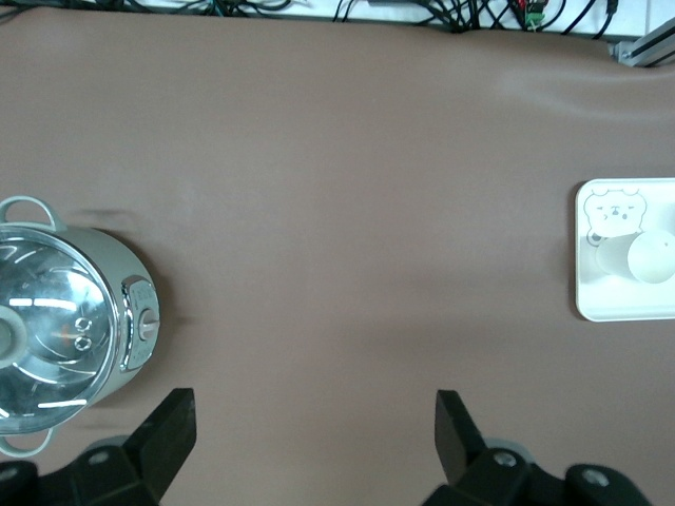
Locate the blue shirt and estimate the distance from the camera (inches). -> Can't see any blue shirt.
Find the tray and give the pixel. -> (603, 306)
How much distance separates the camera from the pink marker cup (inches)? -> Not in this picture.
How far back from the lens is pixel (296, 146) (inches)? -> 24.1 in.
